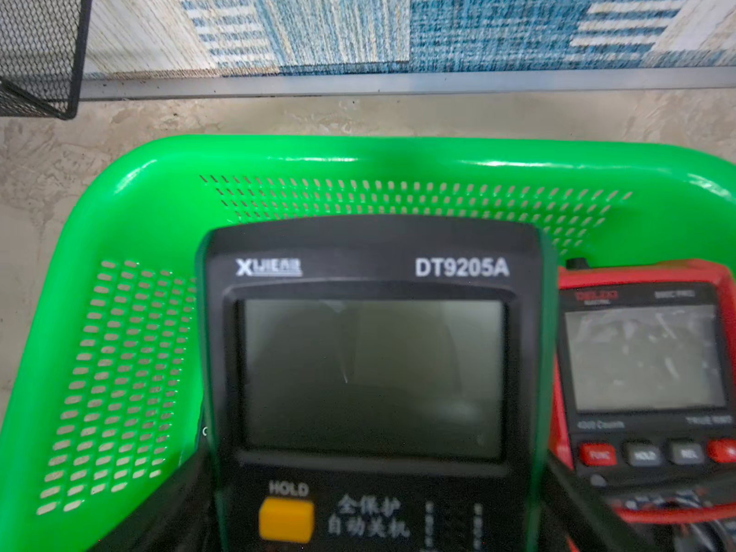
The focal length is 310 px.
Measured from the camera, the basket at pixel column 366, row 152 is 16.4 centimeters away.
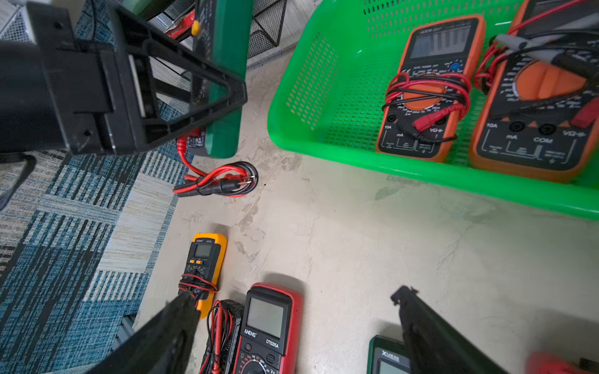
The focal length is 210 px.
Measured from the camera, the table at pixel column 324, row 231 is 31.6 centimeters away.
